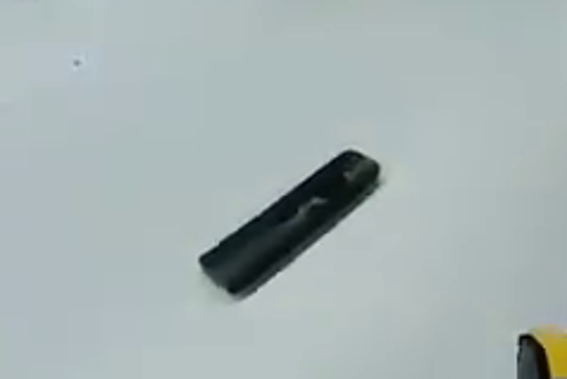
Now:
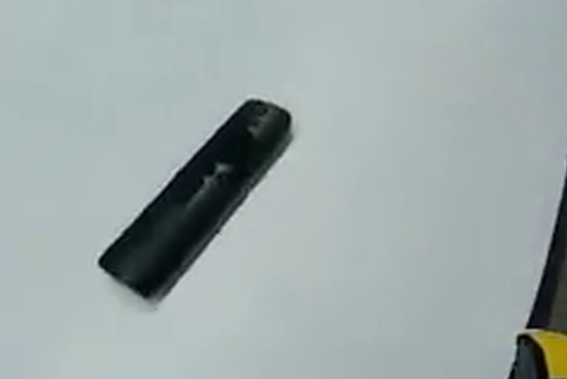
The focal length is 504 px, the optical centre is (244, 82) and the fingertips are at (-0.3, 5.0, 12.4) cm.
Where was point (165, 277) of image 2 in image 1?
[254, 279]
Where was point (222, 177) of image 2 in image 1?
[315, 208]
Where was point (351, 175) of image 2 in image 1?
[425, 220]
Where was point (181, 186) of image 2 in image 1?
[278, 212]
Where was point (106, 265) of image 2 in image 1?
[204, 263]
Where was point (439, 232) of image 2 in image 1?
[493, 273]
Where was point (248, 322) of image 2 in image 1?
[316, 328]
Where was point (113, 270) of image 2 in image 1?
[208, 268]
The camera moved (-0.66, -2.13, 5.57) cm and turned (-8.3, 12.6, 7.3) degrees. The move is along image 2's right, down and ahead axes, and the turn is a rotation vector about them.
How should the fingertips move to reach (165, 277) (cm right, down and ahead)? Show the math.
Same point in image 1: (254, 279)
Lens distortion: significant, but it mostly cancels in the depth
With the camera's turn undone = (254, 279) rotated by (8.3, -12.6, -7.3) degrees = (164, 205)
Parallax in y = 205 - 277 = -72 px
Pixels from centre = 205 - 82 = 123 px
Depth = (focal length * move down - pixels from centre * move ahead) / parallax = (504 * (-2.13) - 123 * 5.57) / (-72) = (-1073.52 - 685.11) / (-72) = -1758.63 / (-72) = 24.4 cm
Right of the camera: about -4.1 cm
Down from the camera: about 10.1 cm
Offset = (right, down, depth) - fingertips = (-4.1, 10.1, 24.4) - (-0.3, 5.0, 12.4) = (-3.8, 5.1, 12.0) cm
If I closed now, would that point be between the fingertips? no
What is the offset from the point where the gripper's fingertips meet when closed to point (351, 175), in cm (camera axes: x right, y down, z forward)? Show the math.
Same point in image 1: (425, 220)
Lens distortion: too large to triangulate
Estimated depth: about 30.0 cm
Right of the camera: about 6.5 cm
Down from the camera: about 5.7 cm
Offset = (right, down, depth) - fingertips = (6.5, 5.7, 30.0) - (-0.3, 5.0, 12.4) = (6.8, 0.7, 17.6) cm
If I closed now, would that point be between the fingertips? no
